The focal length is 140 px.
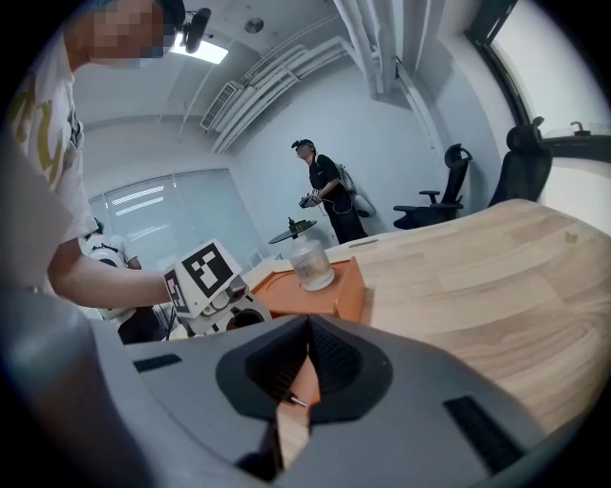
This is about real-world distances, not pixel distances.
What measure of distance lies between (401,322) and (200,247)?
11.99 inches

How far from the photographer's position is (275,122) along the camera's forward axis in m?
1.925

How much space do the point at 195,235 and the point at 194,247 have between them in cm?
17.6

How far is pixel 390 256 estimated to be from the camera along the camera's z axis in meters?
0.368

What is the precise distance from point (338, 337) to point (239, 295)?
167 millimetres

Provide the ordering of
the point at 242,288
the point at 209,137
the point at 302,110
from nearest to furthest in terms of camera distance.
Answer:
the point at 242,288 → the point at 302,110 → the point at 209,137

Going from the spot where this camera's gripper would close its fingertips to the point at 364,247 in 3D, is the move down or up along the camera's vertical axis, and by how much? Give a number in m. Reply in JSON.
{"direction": "up", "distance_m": 0.039}

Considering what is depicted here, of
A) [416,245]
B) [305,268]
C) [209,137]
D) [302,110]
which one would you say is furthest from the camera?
[209,137]

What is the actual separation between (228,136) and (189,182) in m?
1.021

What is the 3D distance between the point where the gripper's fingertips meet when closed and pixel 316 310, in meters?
0.109

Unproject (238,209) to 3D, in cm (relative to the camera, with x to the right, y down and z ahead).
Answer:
(-130.9, -64.5, 251.2)

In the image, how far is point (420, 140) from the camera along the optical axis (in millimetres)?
1253

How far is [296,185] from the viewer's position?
2.178 m

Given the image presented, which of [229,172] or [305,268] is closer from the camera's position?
[305,268]

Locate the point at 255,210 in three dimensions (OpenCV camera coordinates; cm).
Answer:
(-102.4, -65.1, 267.5)

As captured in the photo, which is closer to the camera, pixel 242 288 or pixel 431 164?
pixel 242 288

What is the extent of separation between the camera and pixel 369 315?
0.744 feet

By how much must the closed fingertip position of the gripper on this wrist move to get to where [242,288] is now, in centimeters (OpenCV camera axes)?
(-8.6, 1.0, 8.2)

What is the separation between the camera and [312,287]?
253 mm

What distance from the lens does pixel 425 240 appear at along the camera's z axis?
35.3cm

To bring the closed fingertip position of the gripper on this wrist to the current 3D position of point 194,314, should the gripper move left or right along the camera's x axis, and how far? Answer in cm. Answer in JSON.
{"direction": "left", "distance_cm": 11.7}

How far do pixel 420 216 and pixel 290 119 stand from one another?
2223mm

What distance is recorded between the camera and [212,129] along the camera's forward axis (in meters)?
2.006

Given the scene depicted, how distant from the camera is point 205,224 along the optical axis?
1.994 meters

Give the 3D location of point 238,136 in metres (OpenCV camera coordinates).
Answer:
(-1.390, -2.131, 2.319)

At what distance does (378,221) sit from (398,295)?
1.885 meters

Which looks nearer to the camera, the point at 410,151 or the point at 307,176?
the point at 410,151
